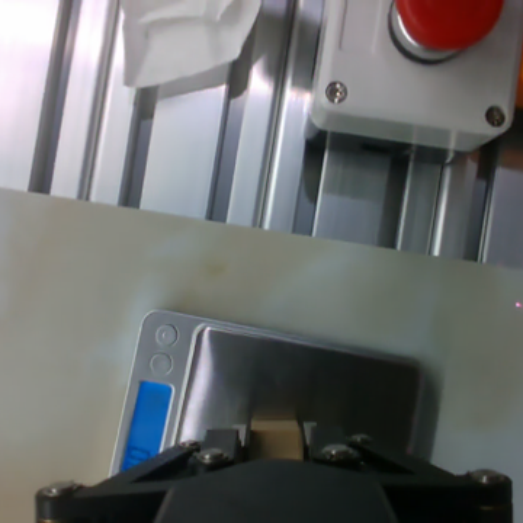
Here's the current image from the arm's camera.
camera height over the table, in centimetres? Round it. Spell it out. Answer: Twenty-nine centimetres
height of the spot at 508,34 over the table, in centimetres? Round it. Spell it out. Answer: Seven centimetres
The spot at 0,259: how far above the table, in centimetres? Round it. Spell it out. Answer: Zero centimetres
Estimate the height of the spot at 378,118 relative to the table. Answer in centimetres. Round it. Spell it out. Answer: Seven centimetres
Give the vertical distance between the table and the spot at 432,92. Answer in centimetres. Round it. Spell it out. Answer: Seven centimetres
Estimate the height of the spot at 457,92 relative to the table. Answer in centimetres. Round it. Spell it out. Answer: Seven centimetres
